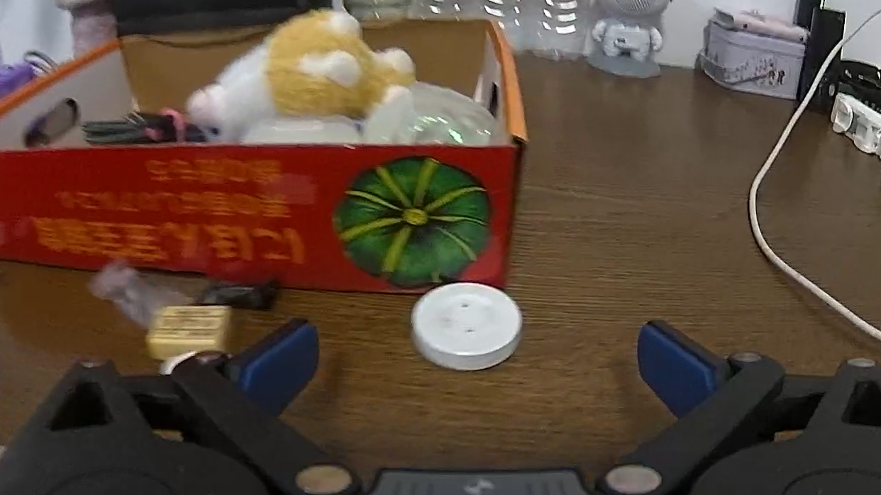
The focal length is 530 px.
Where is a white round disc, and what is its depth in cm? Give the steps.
Position in the image: (467, 326)
Endpoints: (411, 326), (522, 326)
Span in the image = 522 − 411 = 111 px
True span ≈ 4.2 cm
Depth = focal length × true span / span in the image = 530 × 4.2 / 111 = 20.1 cm
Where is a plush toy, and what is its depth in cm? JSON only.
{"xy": [316, 76], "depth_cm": 25.5}
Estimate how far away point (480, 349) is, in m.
0.183
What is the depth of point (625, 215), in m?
0.286
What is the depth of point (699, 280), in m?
0.237
